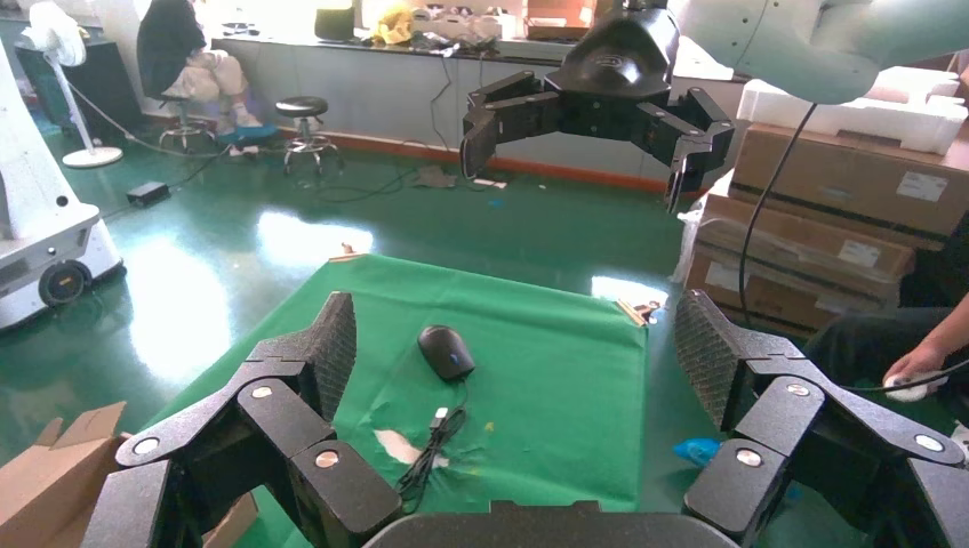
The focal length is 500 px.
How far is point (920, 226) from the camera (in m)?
1.505
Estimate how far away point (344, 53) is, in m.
3.176
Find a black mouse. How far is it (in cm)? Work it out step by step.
Pixel: (446, 351)
Edges: (432, 325), (459, 380)
Apparent size = sqrt((459 - 432)^2 + (380 - 325)^2) = 61 px
True size: about 9.2 cm
Depth = focal length * true size / apparent size = 500 * 9.2 / 61 = 75.4 cm
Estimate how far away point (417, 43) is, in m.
3.042
